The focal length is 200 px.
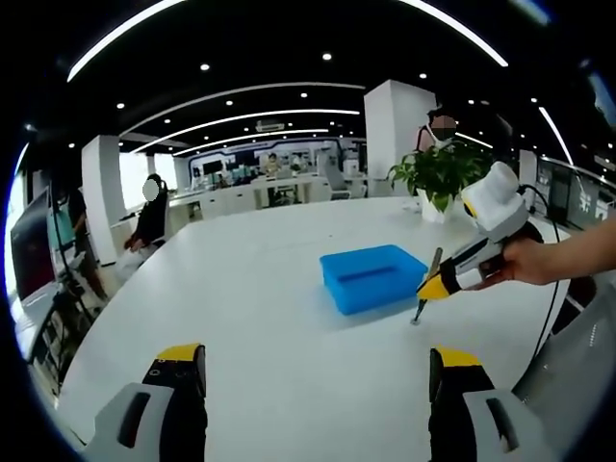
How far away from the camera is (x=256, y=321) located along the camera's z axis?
0.305 meters

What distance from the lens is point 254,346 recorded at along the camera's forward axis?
10.11 inches

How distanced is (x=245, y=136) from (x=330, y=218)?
515.1 centimetres

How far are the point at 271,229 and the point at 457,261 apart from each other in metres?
0.640

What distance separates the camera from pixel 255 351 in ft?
0.814

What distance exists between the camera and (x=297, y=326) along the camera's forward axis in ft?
0.966

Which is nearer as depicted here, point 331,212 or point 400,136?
point 331,212

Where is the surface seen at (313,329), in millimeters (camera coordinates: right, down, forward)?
(-9, 119, 287)

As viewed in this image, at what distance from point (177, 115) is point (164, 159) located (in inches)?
72.47

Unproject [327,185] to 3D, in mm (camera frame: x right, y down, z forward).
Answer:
(111, -846, 2565)

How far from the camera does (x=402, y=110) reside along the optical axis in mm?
2342

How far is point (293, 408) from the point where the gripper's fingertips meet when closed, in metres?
0.131

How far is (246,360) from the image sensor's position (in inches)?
9.18

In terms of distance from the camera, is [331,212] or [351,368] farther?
[331,212]

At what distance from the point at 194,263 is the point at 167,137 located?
16.068ft

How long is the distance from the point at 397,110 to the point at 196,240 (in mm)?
3100

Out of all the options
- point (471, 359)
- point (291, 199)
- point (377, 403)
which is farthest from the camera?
point (291, 199)

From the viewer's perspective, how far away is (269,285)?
0.403 m

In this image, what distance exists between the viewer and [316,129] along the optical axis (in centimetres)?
473.9

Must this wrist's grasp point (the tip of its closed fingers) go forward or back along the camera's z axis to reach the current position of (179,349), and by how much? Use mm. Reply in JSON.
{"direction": "back", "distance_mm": 39}

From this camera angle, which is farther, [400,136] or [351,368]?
[400,136]

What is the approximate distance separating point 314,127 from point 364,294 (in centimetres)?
553.2

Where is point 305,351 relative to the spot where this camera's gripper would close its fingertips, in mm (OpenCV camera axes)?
(-22, 78, 133)

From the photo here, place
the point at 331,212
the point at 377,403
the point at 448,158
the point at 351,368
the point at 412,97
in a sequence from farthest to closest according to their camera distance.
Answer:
the point at 412,97, the point at 331,212, the point at 448,158, the point at 351,368, the point at 377,403

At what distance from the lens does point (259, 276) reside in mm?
435

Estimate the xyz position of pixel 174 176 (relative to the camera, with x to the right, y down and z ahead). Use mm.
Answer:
(-4129, -2097, 4448)

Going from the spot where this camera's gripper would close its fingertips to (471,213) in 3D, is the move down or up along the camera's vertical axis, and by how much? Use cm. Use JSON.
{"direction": "up", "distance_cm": 10.3}
